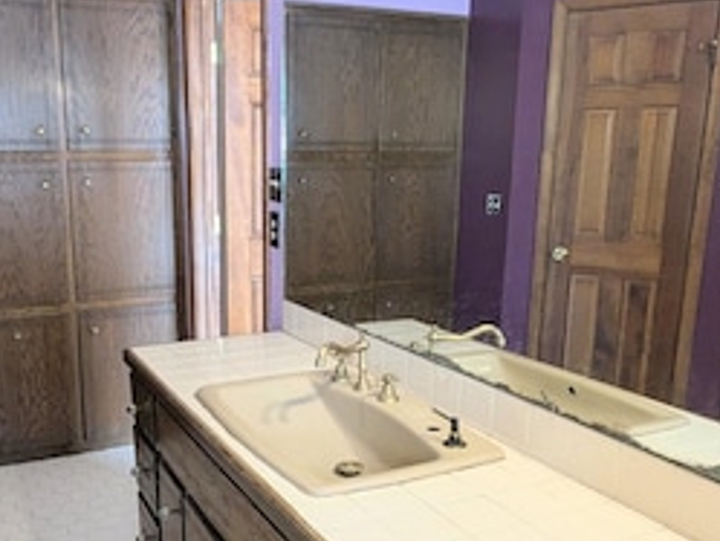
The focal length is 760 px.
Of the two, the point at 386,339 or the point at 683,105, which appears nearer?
the point at 683,105

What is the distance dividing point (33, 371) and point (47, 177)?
2.84 ft

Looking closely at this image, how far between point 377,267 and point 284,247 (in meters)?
0.44

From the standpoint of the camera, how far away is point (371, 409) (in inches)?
70.4

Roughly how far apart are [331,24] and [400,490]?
1465 millimetres

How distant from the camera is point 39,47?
3109 millimetres

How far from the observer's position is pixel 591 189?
149 cm

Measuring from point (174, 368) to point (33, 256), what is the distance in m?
1.49

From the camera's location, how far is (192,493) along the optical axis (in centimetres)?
177

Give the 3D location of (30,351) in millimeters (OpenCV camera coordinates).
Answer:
(-1482, 364, 3242)

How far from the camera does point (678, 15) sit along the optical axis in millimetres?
1340

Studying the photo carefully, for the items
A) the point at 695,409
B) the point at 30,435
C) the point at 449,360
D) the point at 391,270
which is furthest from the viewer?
the point at 30,435

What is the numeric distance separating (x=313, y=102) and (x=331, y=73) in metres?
0.11

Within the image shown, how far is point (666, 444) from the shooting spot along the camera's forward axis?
4.22 ft

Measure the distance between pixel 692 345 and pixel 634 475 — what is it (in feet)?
0.77

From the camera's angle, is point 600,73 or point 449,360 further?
point 449,360

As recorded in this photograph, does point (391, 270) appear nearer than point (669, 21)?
No

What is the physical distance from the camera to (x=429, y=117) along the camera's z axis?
2012 millimetres

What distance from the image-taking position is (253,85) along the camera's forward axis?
10.9 feet

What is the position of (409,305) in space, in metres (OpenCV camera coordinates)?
(0.12, 0.10, 2.04)

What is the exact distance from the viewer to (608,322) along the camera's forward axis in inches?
57.6

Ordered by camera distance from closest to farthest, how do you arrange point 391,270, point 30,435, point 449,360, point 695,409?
1. point 695,409
2. point 449,360
3. point 391,270
4. point 30,435

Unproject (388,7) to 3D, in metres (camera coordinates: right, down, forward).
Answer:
(0.06, -0.69, 2.10)
